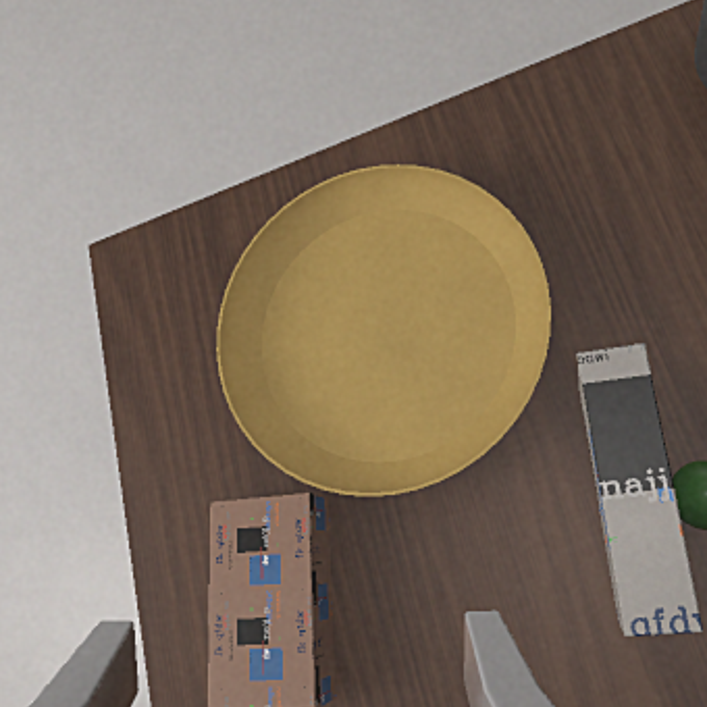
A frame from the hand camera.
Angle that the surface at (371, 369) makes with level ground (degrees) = 0
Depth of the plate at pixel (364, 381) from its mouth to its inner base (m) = 0.024
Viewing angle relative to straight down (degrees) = 23
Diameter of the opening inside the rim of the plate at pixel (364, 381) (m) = 0.233
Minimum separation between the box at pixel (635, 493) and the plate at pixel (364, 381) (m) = 0.024
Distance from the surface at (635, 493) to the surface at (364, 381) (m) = 0.210
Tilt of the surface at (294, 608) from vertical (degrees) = 90
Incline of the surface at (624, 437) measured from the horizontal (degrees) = 0
